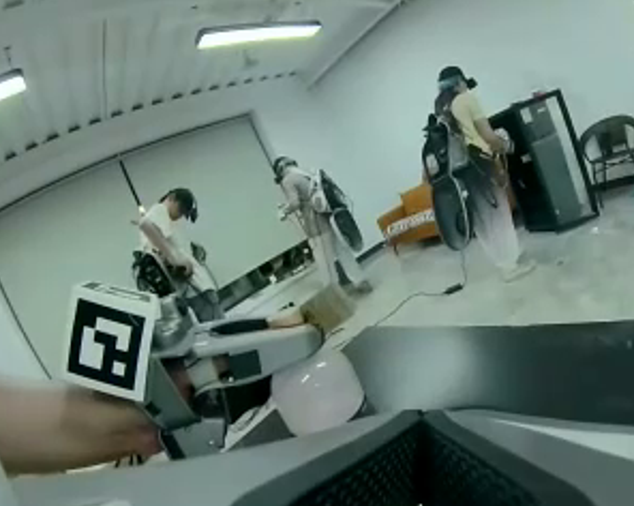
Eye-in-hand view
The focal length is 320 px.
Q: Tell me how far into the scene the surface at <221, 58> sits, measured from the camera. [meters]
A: Approx. 3.323 meters
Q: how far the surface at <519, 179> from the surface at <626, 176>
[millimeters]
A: Approx. 1067 millimeters
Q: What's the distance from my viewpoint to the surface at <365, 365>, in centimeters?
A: Approx. 35.8 centimeters
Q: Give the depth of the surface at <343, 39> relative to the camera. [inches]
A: Approx. 144.2 inches
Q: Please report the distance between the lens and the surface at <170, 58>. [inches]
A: Approx. 113.7 inches
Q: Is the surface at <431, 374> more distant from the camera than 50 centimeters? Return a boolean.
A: False
